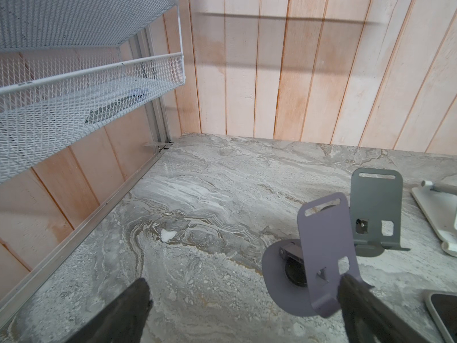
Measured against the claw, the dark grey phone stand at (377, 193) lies right.
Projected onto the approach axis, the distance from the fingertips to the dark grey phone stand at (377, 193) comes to 12 cm.
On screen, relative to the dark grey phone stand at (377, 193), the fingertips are lower.
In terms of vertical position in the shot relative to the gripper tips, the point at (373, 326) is further down.
